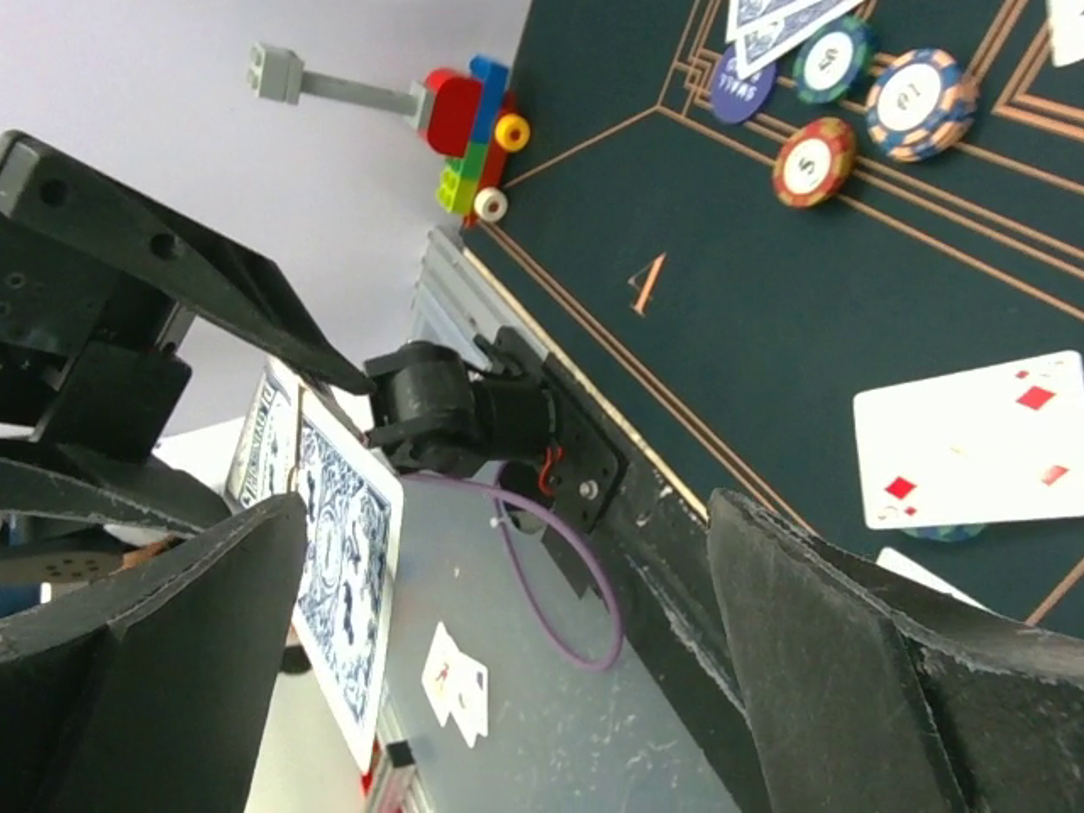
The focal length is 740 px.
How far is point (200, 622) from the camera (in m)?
0.098
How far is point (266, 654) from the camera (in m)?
0.124
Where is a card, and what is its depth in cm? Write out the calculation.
Position in the image: (976, 439)
Endpoints: (965, 374), (988, 523)
Size in pixels = √((988 − 965)² + (523 − 374)²) = 151 px
True size ≈ 6.3 cm
Depth = focal length × true size / size in pixels = 740 × 6.3 / 151 = 30.9 cm
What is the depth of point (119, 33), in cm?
56.8
